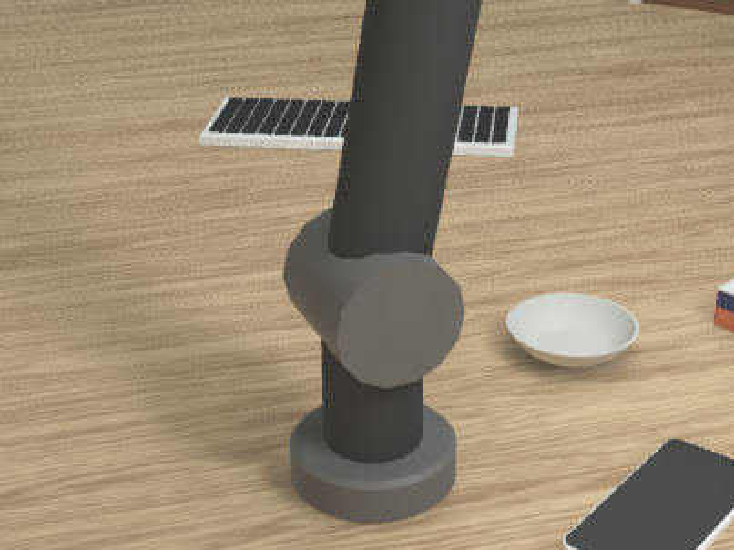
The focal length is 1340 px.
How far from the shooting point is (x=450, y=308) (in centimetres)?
85.8

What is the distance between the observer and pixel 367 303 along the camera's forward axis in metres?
0.830

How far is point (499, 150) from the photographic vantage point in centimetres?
148.8

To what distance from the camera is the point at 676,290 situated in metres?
1.205

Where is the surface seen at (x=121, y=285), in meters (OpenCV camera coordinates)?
(-0.226, 0.009, 1.227)

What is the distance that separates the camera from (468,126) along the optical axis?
153.3 centimetres

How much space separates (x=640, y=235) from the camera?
4.290 ft

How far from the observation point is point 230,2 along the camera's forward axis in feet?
6.799

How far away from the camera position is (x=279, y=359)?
1.103 meters

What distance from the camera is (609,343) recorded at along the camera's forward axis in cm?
111.0
